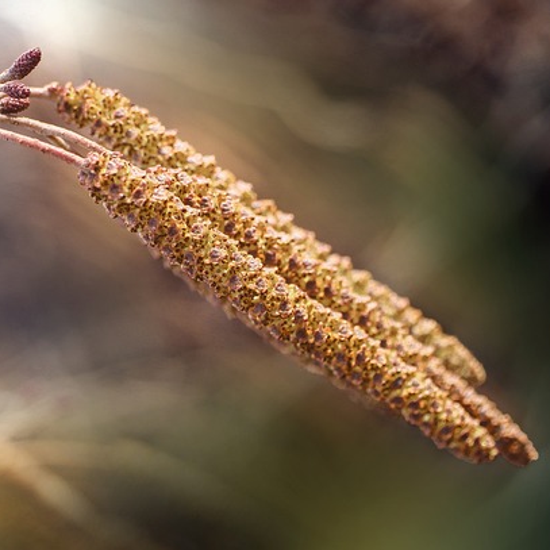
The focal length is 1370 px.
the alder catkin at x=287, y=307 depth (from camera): 7 inches
